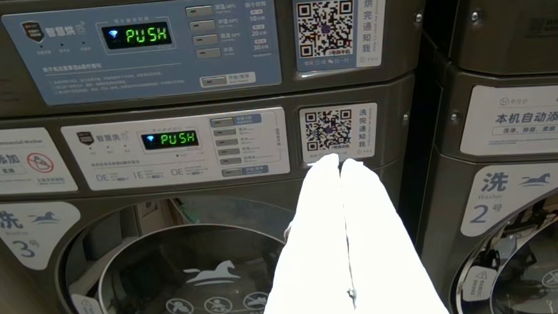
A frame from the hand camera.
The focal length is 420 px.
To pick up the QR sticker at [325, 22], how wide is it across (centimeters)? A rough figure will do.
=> 6 centimeters
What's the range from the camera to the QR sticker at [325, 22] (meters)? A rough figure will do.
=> 0.46 meters
